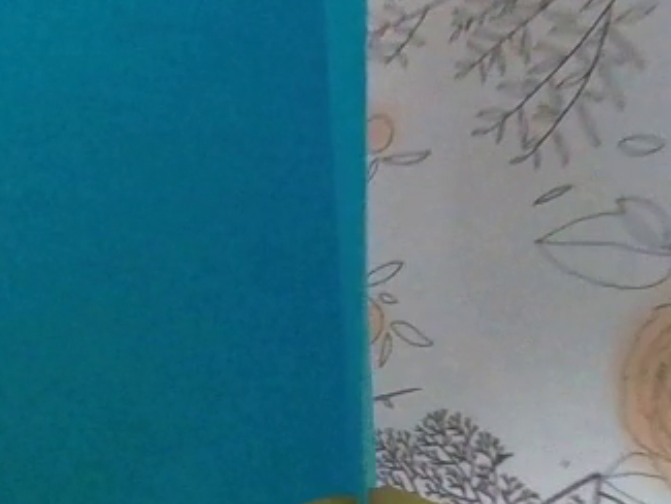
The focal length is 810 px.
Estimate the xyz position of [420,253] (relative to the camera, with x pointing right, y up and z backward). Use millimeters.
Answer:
(18, 0, -173)

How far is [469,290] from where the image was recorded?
6.57 inches

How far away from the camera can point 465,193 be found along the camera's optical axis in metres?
0.17

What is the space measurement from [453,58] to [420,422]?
0.255ft

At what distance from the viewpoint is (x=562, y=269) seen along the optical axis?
0.15 metres

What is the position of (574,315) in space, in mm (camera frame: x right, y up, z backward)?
(46, -12, -154)

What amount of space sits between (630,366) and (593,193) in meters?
0.03

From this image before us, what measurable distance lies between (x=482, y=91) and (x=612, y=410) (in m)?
0.07

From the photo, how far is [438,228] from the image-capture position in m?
0.17

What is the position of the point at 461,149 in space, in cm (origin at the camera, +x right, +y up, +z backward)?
(2.6, 2.1, -16.7)

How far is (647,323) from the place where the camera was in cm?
14.7

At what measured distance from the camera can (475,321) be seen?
0.545 ft

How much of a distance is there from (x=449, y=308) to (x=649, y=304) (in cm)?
4.1

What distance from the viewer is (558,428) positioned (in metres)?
0.16

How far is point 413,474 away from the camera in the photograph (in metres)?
0.17

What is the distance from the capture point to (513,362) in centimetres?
16.2
